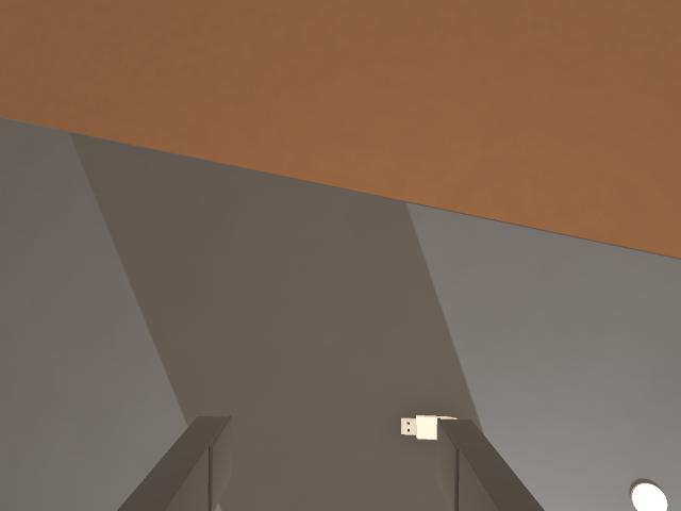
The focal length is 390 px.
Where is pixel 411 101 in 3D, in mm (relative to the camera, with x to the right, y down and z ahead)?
(241, -524, 1327)

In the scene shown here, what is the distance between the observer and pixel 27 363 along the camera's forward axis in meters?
0.405

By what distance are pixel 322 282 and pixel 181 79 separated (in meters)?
1.536

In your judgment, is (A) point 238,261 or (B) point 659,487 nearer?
(B) point 659,487

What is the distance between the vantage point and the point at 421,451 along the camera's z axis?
1.018ft

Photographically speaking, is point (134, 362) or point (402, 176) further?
point (402, 176)

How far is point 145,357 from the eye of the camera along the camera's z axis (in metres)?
0.380

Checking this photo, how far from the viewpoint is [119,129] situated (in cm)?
155.8

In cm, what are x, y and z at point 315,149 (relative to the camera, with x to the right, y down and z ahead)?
(-8.7, -36.8, 135.2)

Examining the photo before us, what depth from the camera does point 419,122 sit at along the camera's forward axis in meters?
1.299

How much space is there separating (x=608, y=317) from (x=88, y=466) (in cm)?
47.3

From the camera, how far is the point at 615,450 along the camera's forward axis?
28.5 centimetres

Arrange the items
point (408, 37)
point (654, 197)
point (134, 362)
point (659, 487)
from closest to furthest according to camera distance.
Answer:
point (659, 487)
point (134, 362)
point (654, 197)
point (408, 37)

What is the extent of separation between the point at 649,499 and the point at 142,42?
2.059 m

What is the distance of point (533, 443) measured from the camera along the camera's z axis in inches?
11.68

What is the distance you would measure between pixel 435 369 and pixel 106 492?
315mm

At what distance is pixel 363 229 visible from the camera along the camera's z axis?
0.370 metres
